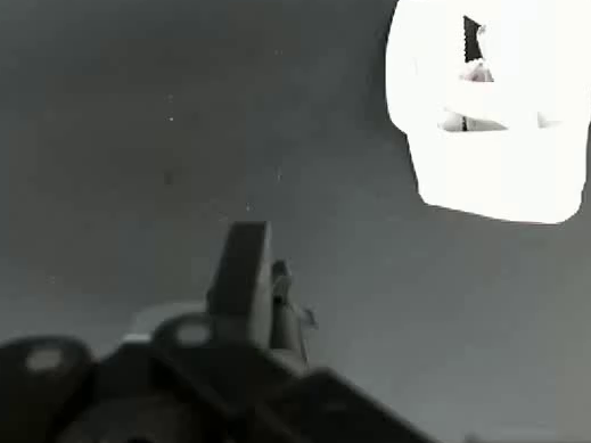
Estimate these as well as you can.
- The black tabletop near (65, 9) — depth?
- 44.7 cm
- What's the distance to the white cloth near (542, 163) from the camera position?
- 45.0 cm
- In this picture, how far from the camera is pixel (380, 42)?
- 48.1 cm
- From this vantage point, how far off is pixel (517, 79)?
- 48.4 cm
- Pixel (456, 54) — depth?
- 48.7 cm
- Can you tell how far pixel (153, 115) is from the camera?
- 48.6 cm
- Looking at this photo, what's the depth of pixel (183, 245)?
- 53.7 cm
- At what distance from the camera does pixel (206, 76) appear?
- 47.8 cm
